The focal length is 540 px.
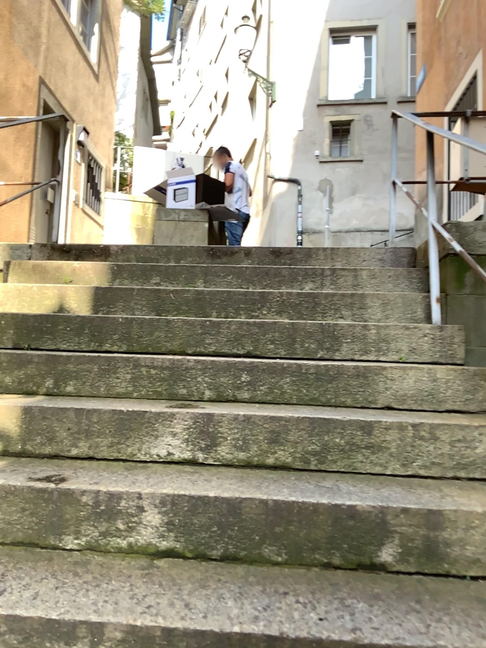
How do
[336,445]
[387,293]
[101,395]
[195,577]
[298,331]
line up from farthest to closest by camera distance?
1. [387,293]
2. [298,331]
3. [101,395]
4. [336,445]
5. [195,577]

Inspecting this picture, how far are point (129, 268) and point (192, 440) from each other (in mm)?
1589

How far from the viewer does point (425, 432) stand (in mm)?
1646

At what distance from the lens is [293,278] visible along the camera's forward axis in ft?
9.43

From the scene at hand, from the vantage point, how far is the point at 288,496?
4.46 feet

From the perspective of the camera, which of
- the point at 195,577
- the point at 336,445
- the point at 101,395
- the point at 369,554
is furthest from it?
the point at 101,395

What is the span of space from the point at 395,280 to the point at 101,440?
5.68 feet

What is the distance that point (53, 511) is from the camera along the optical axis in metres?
1.40

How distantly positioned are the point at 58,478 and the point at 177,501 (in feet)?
1.16

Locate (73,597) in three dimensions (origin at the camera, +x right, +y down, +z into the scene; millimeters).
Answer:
(-359, 579, 1130)

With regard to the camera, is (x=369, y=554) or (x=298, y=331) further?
(x=298, y=331)

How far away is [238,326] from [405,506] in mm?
1256

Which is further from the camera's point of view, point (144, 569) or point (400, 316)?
point (400, 316)

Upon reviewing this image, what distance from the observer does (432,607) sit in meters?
1.14

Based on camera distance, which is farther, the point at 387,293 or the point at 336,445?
the point at 387,293

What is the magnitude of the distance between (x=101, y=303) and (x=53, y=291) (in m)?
0.32

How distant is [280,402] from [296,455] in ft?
1.03

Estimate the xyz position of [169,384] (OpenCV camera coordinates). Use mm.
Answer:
(-280, 235, 2020)

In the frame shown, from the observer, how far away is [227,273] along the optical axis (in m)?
2.95

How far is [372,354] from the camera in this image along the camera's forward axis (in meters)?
2.20

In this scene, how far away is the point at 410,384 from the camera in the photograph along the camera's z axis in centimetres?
199

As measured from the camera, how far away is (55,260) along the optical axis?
10.4 feet

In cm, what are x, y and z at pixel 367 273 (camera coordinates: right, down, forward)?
(66, -26, 288)
